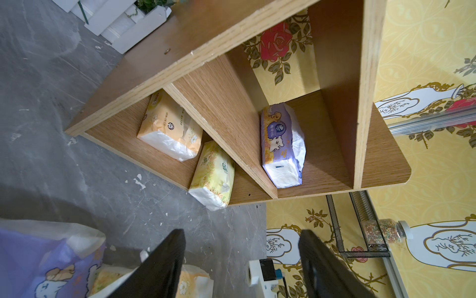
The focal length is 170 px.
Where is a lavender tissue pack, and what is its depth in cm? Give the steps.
Location: (283, 148)
Edge pixels: (261, 146), (304, 144)
Size in the image = sqrt((304 - 261)^2 + (146 - 144)^2) = 43 px
Actual size ≈ 7.5 cm
Distance = focal length * actual size / size in the image = 170 * 7.5 / 43 = 29.7 cm
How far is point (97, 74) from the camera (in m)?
0.252
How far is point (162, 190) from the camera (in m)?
0.307
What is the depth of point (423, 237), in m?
0.539
